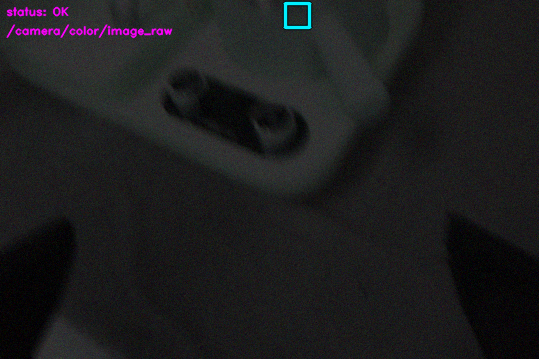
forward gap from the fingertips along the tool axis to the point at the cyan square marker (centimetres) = 26.5
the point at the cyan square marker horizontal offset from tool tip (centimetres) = 2.8 right
